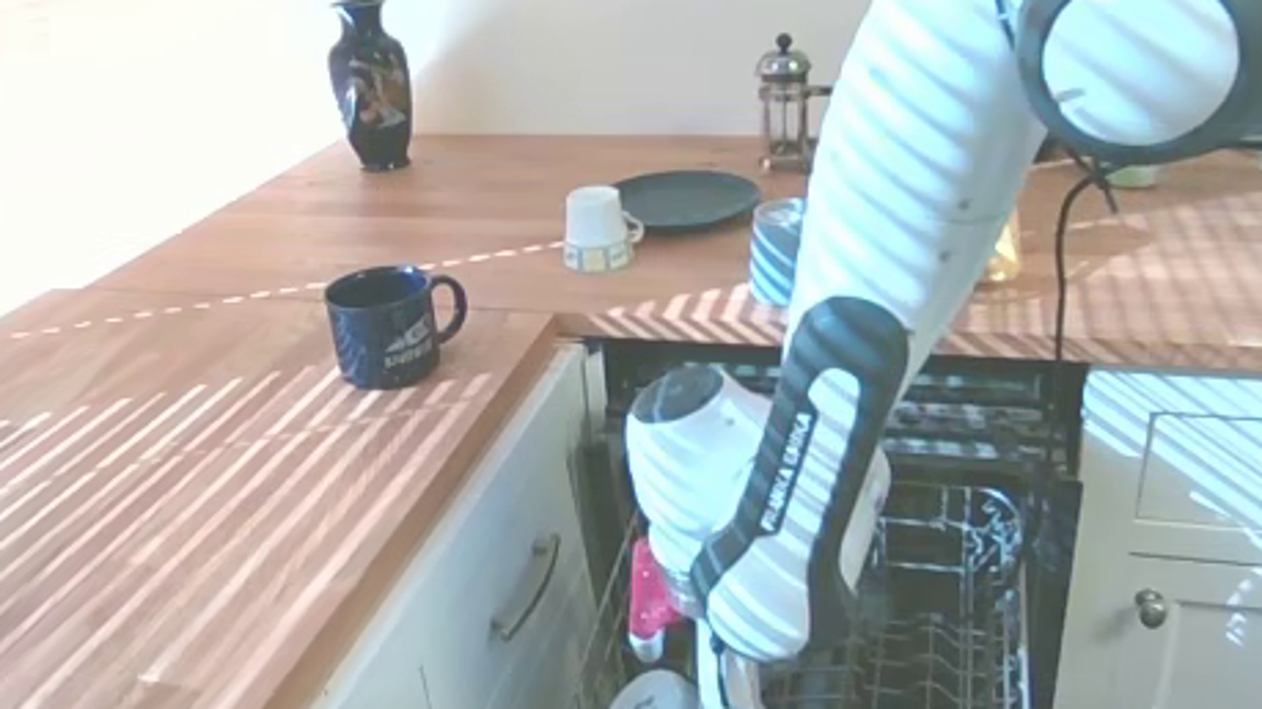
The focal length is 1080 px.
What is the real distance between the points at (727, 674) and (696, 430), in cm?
17.8
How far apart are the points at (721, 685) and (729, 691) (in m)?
0.02
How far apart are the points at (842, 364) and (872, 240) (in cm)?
7.0
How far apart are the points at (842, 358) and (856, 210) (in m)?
0.08
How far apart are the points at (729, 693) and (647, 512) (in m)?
0.14
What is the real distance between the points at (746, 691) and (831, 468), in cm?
22.5
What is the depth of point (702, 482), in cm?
73.5
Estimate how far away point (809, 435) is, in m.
0.62
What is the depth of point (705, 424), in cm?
72.5
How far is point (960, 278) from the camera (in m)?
0.60
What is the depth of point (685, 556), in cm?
77.0
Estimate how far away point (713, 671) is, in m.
0.74
